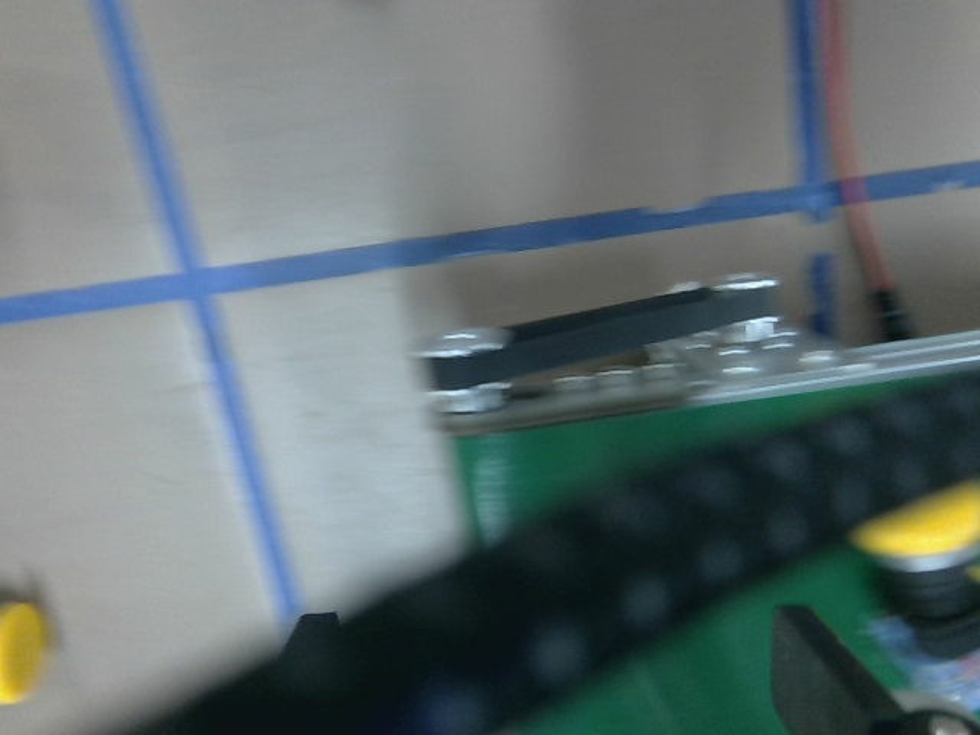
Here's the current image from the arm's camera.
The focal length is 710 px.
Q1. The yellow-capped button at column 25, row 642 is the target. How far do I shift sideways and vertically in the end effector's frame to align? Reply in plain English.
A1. The gripper should go 209 millimetres to the left and 71 millimetres down.

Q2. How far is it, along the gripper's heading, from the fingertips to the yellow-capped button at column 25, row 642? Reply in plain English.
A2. 126 millimetres ahead.

